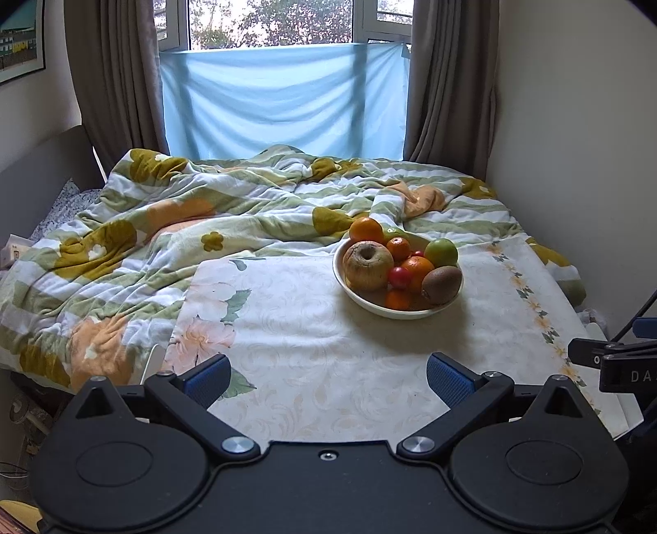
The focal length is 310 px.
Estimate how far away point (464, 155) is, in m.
1.39
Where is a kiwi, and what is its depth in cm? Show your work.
Pixel: (441, 284)
Edge pixels: (441, 266), (441, 304)
Span in pixels = 304 - 266 = 38 px
True span ≈ 4.9 cm
Depth = focal length * true span / span in pixels = 310 * 4.9 / 38 = 40.0 cm
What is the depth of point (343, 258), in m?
0.43
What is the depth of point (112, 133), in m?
1.11
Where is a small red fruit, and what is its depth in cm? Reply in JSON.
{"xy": [400, 277], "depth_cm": 39.2}
